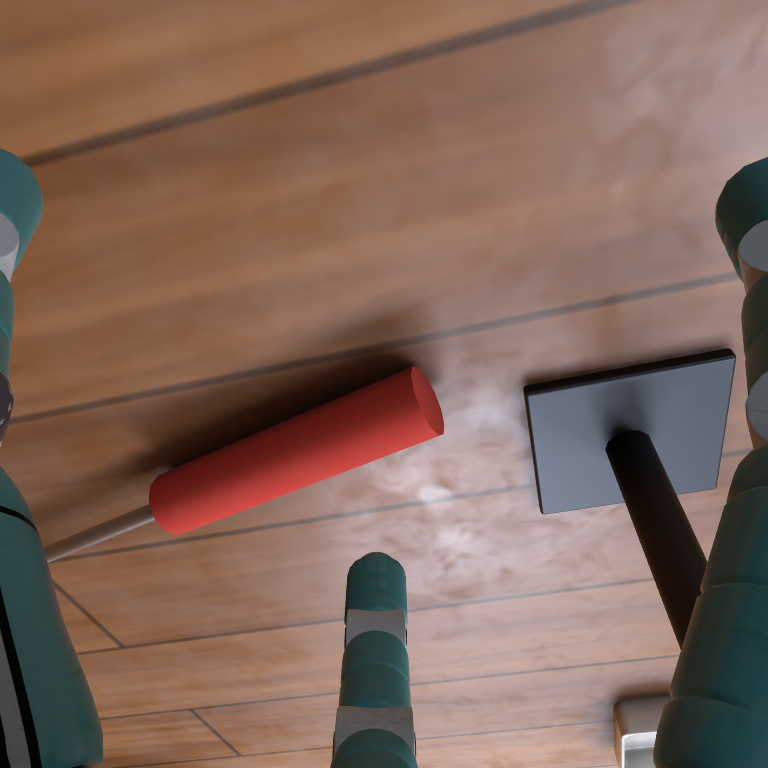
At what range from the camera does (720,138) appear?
231 millimetres

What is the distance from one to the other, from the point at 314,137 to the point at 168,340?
0.401 ft

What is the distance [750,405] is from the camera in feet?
0.212

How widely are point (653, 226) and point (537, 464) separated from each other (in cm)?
14.0

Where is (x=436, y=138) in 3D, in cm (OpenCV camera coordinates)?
(2.0, -9.3, 23.2)

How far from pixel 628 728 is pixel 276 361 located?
46.5cm

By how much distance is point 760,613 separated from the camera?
50 millimetres

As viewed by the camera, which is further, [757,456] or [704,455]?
[704,455]

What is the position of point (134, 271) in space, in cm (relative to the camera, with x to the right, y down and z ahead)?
(-11.0, -4.9, 26.9)

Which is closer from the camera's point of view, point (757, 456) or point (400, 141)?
point (757, 456)

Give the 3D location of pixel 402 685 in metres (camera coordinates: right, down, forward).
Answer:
(0.004, 0.062, 0.126)

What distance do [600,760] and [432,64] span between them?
69.9cm

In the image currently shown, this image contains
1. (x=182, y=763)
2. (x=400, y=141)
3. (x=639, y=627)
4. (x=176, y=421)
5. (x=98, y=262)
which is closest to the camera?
(x=400, y=141)

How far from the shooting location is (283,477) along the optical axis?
0.995ft

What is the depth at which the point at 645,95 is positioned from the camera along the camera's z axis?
222 millimetres

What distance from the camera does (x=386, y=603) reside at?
0.481 ft

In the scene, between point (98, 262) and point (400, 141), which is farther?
point (98, 262)

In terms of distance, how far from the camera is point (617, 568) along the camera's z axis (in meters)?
0.416

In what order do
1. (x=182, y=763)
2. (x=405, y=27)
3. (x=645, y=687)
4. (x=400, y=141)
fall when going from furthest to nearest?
(x=182, y=763) → (x=645, y=687) → (x=400, y=141) → (x=405, y=27)

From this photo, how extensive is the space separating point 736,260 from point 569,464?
261 mm

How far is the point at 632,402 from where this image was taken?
1.008ft

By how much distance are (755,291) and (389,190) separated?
0.607ft

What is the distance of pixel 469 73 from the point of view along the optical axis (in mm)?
217
